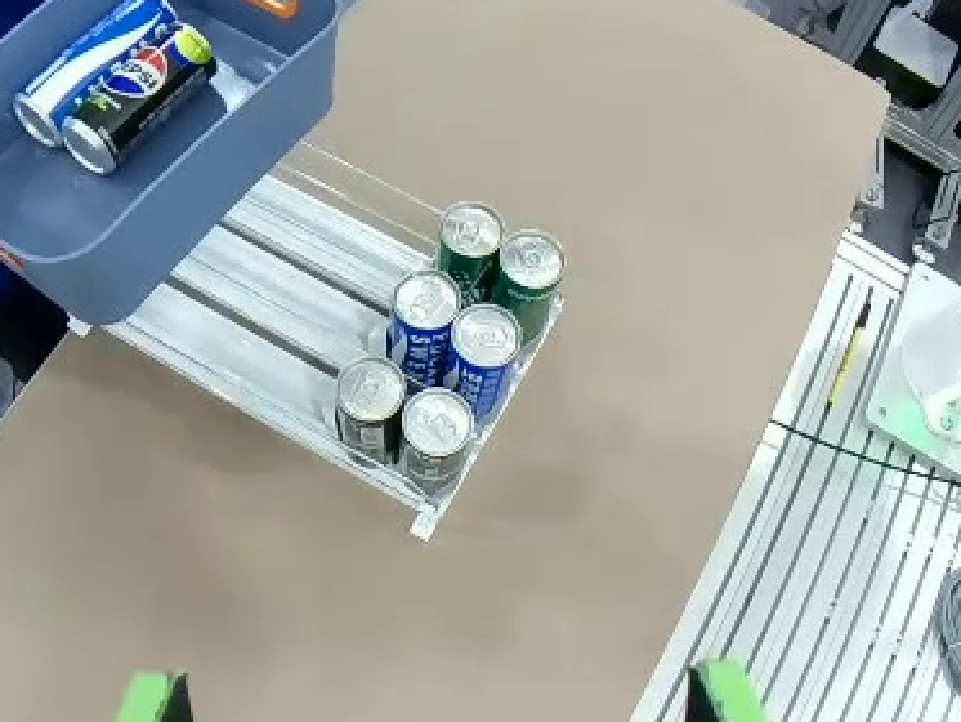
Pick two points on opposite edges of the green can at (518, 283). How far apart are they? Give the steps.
Actual size ≈ 4.7 cm
Edges: (496, 278), (556, 293)
Size in the image = √((556 − 496)² + (293 − 278)²) = 62 px
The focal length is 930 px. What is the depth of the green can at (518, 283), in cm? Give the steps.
Distance = focal length × actual size / size in the image = 930 × 4.7 / 62 = 70.5 cm
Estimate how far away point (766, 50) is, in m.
1.01
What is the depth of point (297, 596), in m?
0.73
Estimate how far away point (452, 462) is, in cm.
69.8
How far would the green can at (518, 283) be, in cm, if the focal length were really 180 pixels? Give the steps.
Distance = focal length × actual size / size in the image = 180 × 4.7 / 62 = 13.6 cm
